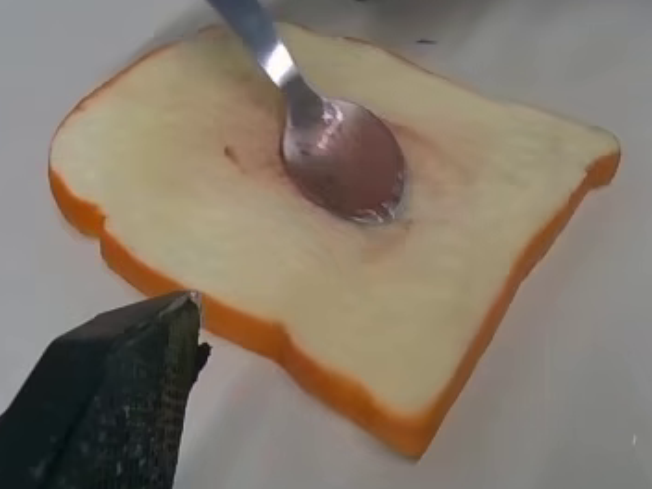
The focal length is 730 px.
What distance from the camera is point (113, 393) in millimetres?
74

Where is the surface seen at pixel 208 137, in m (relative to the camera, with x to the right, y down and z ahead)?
(-0.033, -0.030, 0.207)

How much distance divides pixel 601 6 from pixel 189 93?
0.511 feet

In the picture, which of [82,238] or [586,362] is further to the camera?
[82,238]

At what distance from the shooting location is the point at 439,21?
0.854 ft

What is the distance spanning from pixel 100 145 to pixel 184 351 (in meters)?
0.123

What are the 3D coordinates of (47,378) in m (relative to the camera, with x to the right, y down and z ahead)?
(-0.027, 0.013, 0.074)

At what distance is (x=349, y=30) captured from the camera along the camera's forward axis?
0.259 m

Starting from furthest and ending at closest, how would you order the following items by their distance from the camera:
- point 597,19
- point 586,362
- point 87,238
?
point 597,19 > point 87,238 > point 586,362

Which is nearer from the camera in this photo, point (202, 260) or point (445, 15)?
point (202, 260)

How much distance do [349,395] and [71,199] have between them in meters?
0.093

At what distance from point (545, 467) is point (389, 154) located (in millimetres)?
92

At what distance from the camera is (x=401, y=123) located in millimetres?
209

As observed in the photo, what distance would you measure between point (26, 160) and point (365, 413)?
0.426 ft

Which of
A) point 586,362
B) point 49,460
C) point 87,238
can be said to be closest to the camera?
point 49,460

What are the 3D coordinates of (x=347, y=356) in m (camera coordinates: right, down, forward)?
(0.005, 0.025, 0.159)

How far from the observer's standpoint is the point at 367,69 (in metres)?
0.225

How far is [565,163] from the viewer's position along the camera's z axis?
195mm

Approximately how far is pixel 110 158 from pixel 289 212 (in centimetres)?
5.3

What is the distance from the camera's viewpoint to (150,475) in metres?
0.084

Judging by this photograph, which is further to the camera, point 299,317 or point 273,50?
point 273,50

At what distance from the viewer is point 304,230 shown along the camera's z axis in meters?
0.184

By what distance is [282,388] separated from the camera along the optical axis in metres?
0.165
